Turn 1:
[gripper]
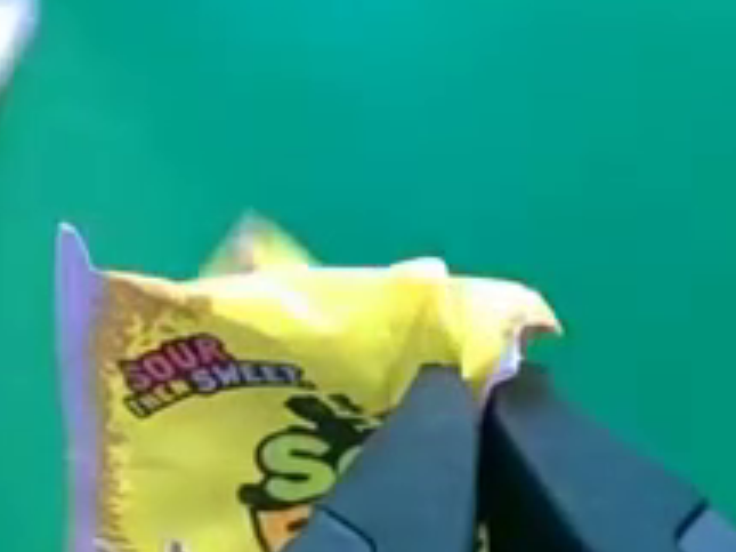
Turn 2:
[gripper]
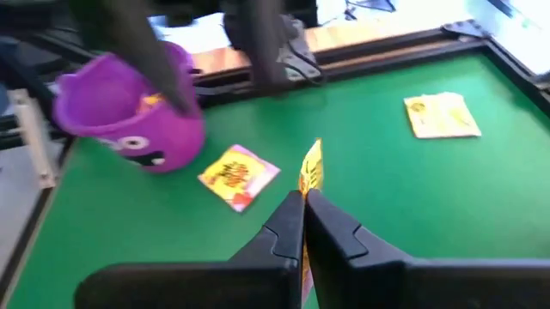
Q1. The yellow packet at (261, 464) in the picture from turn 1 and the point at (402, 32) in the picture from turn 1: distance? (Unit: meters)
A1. About 0.279 metres

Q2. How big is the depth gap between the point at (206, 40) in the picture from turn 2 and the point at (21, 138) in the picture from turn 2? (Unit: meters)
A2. About 0.143 metres

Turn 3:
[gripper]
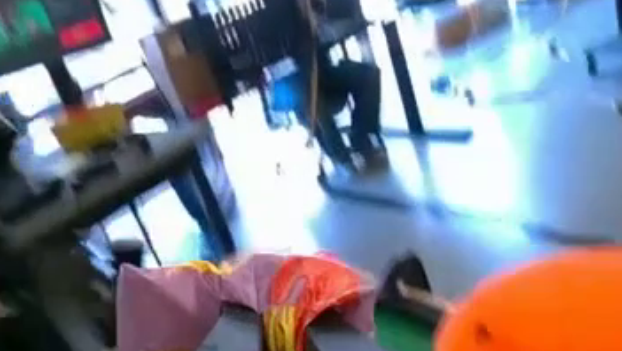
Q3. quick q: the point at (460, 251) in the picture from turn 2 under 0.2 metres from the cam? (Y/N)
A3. N

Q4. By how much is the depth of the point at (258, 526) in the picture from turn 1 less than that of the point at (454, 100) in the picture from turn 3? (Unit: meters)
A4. 3.840 metres

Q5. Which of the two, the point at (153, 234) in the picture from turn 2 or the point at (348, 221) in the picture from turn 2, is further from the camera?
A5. The point at (153, 234) in the picture from turn 2

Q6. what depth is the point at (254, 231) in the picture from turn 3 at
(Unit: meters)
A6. About 3.129 metres

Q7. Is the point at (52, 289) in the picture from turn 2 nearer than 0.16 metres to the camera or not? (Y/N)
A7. N

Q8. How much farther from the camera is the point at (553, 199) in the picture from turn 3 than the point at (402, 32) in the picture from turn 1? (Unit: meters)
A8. 2.081 metres

